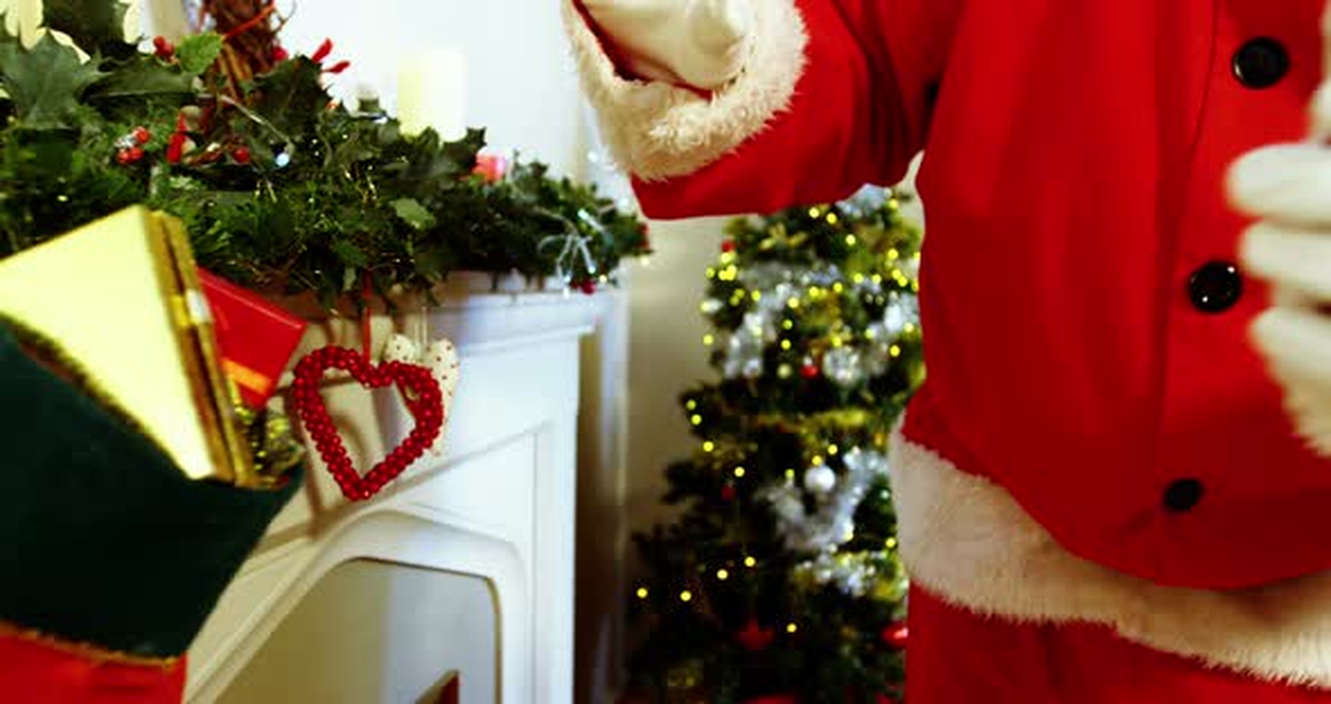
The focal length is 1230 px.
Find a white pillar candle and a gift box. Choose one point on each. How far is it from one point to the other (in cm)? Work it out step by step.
White pillar candle: at (434, 93), depth ≈ 144.0 cm
Gift box: at (251, 337), depth ≈ 75.5 cm
Gap in the image plane ≈ 29.4 cm
Depth gap = 144.0 - 75.5 = 68.5 cm
Total distance = √(gap in the image plane² + depth gap²) = √(29.4² + 68.5²) = 74.5 cm
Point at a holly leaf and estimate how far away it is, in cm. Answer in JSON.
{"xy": [143, 82], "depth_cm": 85.6}
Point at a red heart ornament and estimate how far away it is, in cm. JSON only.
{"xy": [368, 380], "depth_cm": 103.7}
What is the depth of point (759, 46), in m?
0.953
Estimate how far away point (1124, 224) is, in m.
0.903
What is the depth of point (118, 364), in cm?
64.7
